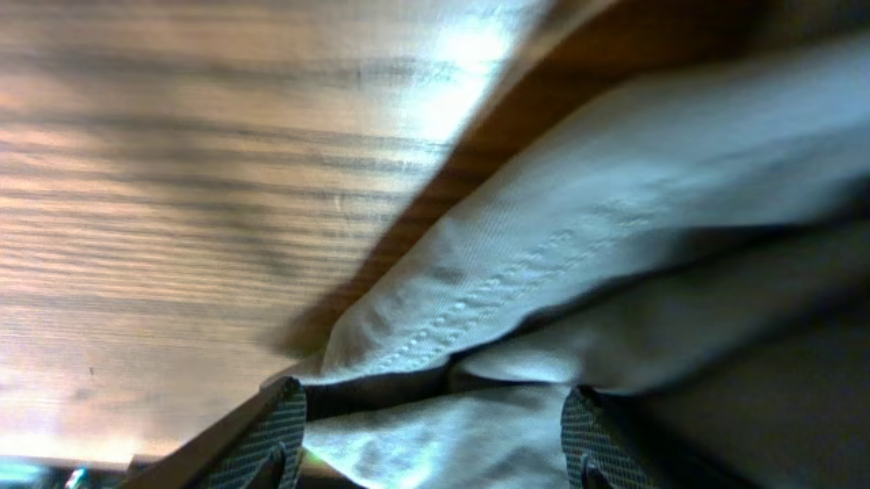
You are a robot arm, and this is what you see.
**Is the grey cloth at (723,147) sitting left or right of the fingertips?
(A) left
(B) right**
(B)

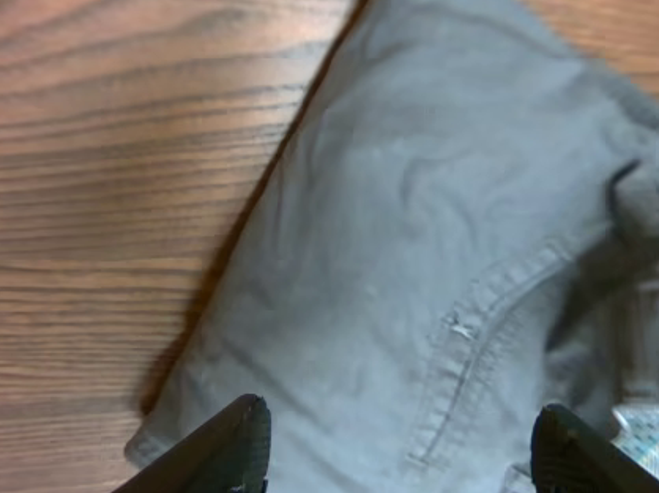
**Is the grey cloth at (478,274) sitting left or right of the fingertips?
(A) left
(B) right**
(B)

